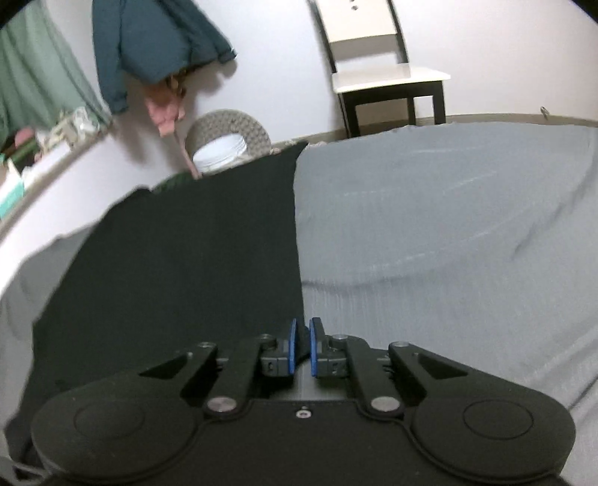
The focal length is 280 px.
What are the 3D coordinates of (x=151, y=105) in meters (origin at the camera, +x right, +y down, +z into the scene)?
(-0.669, -0.667, 0.948)

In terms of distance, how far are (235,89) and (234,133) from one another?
0.244 metres

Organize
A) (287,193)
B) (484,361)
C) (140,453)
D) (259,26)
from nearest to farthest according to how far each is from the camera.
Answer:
1. (140,453)
2. (484,361)
3. (287,193)
4. (259,26)

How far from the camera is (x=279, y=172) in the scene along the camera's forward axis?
1.032 ft

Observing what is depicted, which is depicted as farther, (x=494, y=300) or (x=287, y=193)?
(x=287, y=193)

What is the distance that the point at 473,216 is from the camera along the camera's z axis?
195 millimetres

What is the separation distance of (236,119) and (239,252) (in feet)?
4.307

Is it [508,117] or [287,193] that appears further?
[508,117]

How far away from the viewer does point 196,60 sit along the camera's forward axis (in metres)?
0.907

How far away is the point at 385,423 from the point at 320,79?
1.433 metres

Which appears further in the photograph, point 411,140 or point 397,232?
point 411,140

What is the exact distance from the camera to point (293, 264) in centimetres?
20.5

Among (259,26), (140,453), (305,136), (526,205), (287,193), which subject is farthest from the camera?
(305,136)

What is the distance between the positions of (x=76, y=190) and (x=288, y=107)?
42.01 inches

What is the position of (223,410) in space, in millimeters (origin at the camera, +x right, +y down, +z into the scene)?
(-18, 34, 54)

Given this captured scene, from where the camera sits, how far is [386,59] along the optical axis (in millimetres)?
1032

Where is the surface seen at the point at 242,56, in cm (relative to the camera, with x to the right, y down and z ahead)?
(-30.1, -97.9, 106.3)

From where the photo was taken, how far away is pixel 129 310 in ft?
0.703

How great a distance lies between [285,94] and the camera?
3.993ft

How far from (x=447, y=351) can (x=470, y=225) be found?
11.0 cm

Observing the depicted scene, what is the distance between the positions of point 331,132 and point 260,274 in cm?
134.3

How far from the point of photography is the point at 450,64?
1023 mm

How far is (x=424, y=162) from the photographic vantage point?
10.34 inches
